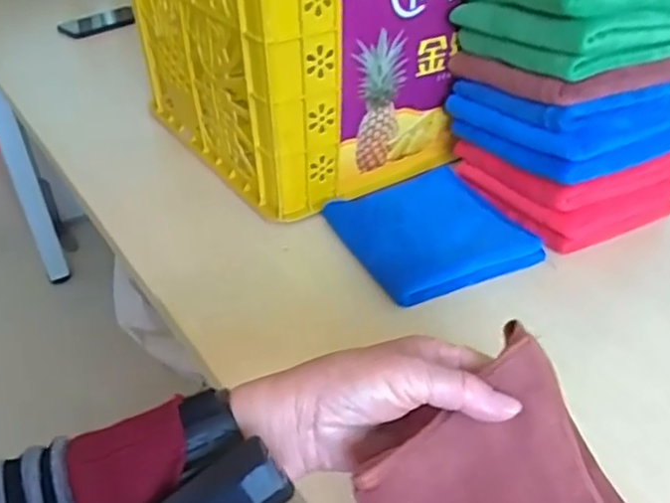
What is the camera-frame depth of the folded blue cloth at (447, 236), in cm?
66.4
